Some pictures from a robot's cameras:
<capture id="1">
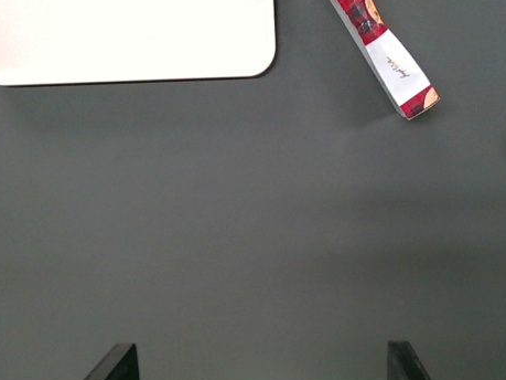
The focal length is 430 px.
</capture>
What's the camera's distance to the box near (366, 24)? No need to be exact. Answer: 477 mm
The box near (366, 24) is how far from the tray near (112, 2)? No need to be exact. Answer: 302 mm
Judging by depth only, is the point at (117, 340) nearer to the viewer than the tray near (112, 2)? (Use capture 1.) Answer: no
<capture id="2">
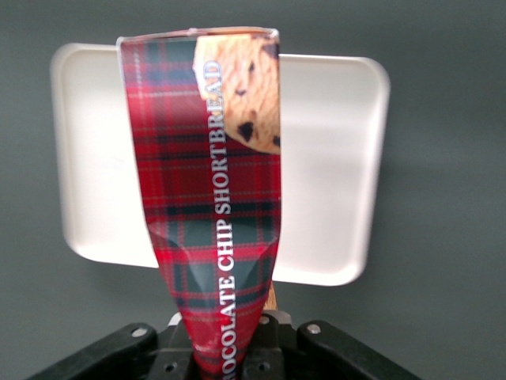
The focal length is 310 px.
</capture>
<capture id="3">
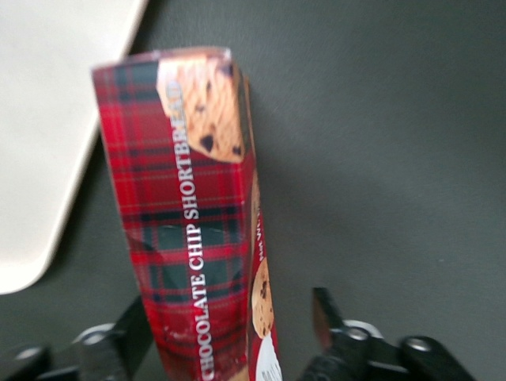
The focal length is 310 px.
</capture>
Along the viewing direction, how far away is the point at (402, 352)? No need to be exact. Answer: 98 mm
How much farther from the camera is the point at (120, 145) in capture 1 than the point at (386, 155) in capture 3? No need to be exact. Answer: 407 mm
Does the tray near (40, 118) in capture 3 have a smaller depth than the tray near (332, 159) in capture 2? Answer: yes
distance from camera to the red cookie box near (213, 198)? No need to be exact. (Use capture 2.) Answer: 83 mm
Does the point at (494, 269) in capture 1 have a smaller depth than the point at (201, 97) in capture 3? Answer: no
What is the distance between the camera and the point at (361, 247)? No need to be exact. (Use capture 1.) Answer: 577 mm
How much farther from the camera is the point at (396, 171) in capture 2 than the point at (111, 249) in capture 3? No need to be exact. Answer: 157 mm
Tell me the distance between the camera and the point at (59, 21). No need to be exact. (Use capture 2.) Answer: 341 mm
